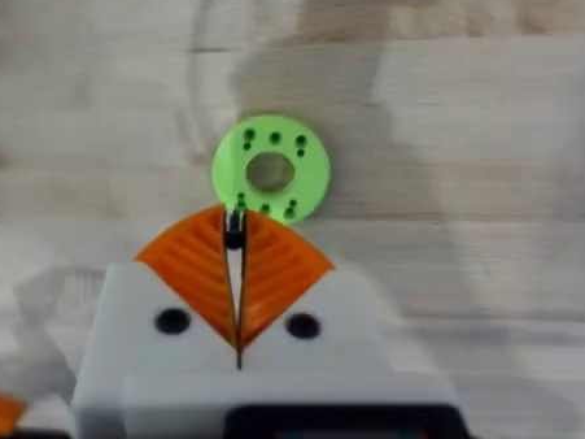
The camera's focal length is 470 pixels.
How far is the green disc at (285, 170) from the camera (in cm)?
35.2
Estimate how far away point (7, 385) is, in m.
0.475
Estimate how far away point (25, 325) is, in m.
0.450
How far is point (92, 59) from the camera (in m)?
0.363
